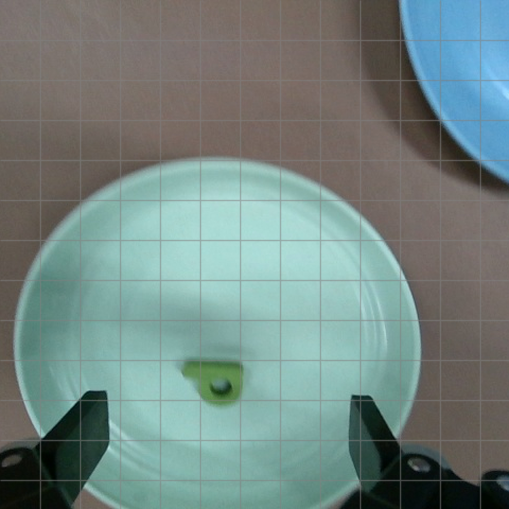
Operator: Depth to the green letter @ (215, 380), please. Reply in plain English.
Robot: Looks like 22.2 centimeters.
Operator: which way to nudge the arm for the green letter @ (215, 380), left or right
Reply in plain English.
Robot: I'd say left.
